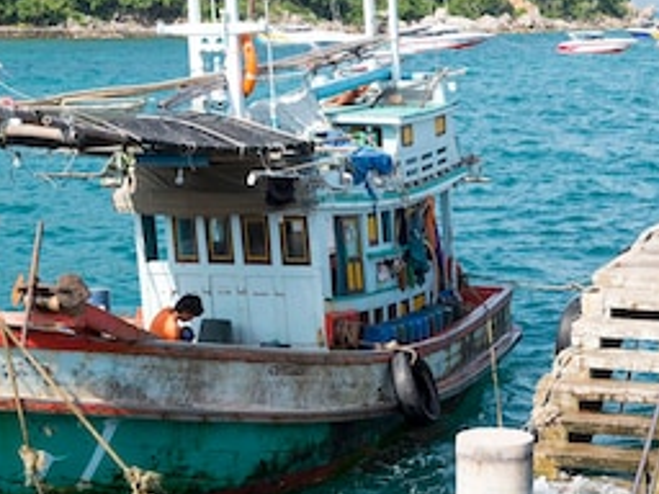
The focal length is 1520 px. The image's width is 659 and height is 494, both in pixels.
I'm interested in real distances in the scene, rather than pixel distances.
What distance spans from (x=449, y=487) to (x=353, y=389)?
5.67 feet

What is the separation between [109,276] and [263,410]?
16969 mm

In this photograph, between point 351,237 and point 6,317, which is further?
point 351,237

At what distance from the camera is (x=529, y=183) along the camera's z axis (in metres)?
48.0

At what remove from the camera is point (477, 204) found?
144ft

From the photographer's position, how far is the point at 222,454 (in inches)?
701

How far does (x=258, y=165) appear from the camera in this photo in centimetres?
1843

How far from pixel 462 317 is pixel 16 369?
9.12 m

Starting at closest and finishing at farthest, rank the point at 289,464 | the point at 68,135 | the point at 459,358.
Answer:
the point at 68,135
the point at 289,464
the point at 459,358

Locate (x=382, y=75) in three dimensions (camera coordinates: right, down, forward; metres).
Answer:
(0.81, -2.63, 23.32)

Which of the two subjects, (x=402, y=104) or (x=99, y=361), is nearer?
(x=99, y=361)

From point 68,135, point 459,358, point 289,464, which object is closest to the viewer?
point 68,135

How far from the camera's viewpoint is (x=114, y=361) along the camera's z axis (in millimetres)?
16514

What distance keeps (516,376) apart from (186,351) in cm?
878

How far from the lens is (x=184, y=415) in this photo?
17.2 meters

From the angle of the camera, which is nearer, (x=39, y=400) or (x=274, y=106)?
(x=39, y=400)

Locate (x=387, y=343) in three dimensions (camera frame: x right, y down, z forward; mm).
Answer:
(795, 1321, 20761)

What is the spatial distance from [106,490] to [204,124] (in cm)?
422

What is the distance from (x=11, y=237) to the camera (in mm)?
41907

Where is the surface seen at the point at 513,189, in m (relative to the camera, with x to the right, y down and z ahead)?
(5.71, -1.80, 46.79)

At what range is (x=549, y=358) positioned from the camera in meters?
25.8

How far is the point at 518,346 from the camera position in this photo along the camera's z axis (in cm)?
2673

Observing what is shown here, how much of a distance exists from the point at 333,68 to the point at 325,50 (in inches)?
39.3
